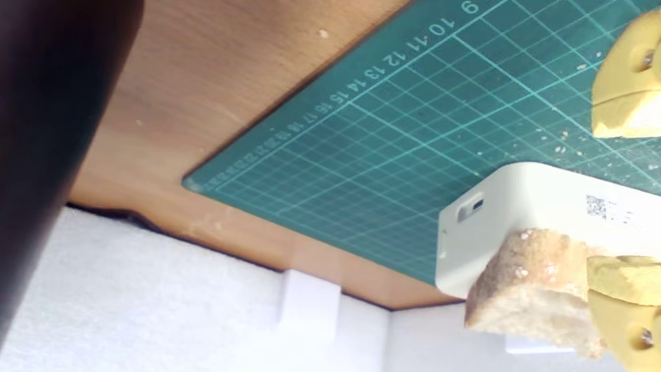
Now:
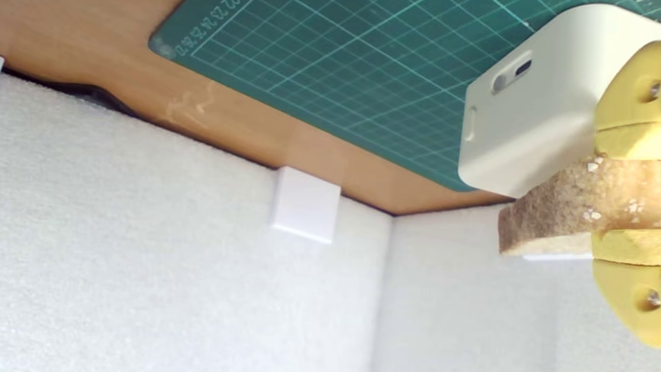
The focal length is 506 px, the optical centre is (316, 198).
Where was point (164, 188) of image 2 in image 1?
[184, 294]
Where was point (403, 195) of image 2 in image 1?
[397, 293]
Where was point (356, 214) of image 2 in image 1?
[356, 310]
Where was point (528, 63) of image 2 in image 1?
[481, 201]
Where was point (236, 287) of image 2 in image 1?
out of view
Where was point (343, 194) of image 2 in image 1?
[344, 292]
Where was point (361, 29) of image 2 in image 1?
[351, 174]
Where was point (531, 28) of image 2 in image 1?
[481, 176]
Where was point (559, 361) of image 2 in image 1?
out of view
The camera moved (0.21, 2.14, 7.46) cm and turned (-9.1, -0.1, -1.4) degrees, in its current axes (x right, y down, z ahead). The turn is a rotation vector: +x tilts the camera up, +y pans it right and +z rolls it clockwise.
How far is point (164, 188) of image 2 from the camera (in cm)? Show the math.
In image 1: (184, 294)
Lens distortion: small
With the camera's turn undone = (184, 294) rotated by (9.1, 0.1, 1.4) degrees = (186, 209)
Parallax in x = 186 − 164 = 22 px
Pixels from centre = 186 − 316 = -130 px
Depth = (focal length × move right − pixels from centre × move ahead) ÷ parallax = (506 × 0.21 − (-130) × 7.46) ÷ 22 = (106.26 − (-969.8)) ÷ 22 = 1076.06 ÷ 22 = 48.9 cm
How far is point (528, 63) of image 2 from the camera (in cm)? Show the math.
In image 1: (481, 201)
Lens distortion: small
With the camera's turn undone = (481, 201) rotated by (9.1, 0.1, 1.4) degrees = (485, 124)
Parallax in y = 124 − 63 = 61 px
Pixels from centre = 124 − 198 = -74 px
Depth = (focal length × move down − pixels from centre × move ahead) ÷ parallax = (506 × 2.14 − (-74) × 7.46) ÷ 61 = (1082.84 − (-552.04)) ÷ 61 = 1634.88 ÷ 61 = 26.8 cm
